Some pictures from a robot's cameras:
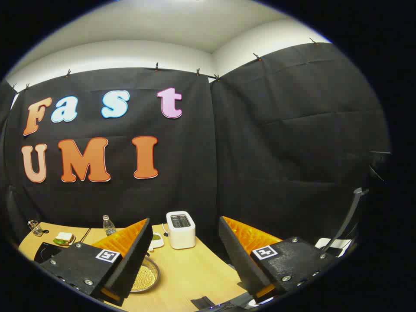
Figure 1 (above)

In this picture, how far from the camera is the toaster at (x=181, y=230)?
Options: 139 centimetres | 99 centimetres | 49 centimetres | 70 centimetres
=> 49 centimetres
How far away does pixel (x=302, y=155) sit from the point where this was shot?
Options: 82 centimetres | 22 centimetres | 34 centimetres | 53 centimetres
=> 53 centimetres
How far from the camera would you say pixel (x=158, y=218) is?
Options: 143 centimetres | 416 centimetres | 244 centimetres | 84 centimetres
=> 84 centimetres
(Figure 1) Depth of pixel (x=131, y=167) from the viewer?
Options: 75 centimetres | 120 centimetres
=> 75 centimetres
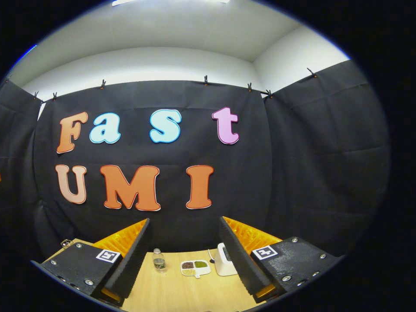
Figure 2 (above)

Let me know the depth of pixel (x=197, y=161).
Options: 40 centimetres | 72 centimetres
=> 72 centimetres
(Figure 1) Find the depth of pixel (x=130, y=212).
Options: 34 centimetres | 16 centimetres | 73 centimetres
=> 73 centimetres
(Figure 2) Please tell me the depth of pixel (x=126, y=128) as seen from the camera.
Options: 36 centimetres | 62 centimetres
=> 62 centimetres
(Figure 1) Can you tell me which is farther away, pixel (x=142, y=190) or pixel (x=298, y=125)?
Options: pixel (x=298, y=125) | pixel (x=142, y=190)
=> pixel (x=142, y=190)
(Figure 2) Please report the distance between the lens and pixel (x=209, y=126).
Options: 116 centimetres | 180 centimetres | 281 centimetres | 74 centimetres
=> 74 centimetres
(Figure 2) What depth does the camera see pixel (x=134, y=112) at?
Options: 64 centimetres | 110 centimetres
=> 64 centimetres
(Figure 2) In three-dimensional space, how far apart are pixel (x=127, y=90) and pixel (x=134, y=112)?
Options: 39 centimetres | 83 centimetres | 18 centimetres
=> 18 centimetres
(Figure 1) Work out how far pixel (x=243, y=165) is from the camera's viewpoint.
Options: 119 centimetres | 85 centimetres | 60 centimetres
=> 85 centimetres
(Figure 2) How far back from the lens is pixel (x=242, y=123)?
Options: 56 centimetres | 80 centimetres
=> 80 centimetres
